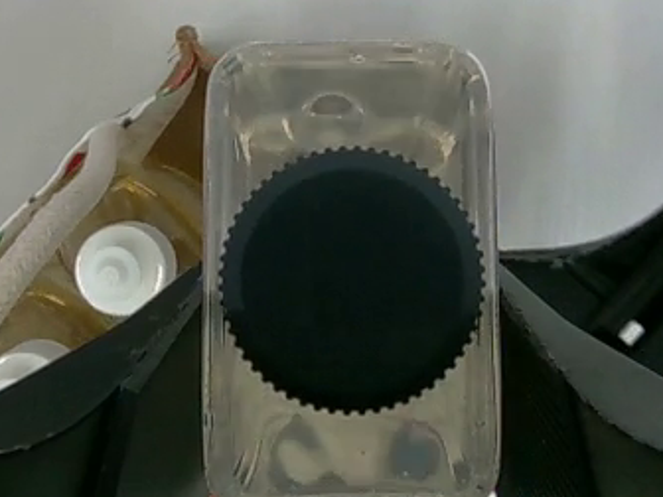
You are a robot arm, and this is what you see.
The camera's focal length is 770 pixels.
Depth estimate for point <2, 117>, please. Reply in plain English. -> Estimated at 17.0 inches.
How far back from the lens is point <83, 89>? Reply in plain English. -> Close to 17.0 inches.
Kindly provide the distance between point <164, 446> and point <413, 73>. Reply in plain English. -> About 2.5 inches, straight-line.
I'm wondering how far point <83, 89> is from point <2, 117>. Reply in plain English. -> That's roughly 1.9 inches.
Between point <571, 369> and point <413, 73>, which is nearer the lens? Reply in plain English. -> Point <571, 369> is closest.
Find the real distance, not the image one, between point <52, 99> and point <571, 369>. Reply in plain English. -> Roughly 15.7 inches.
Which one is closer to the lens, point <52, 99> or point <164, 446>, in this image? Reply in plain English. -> Closer: point <164, 446>
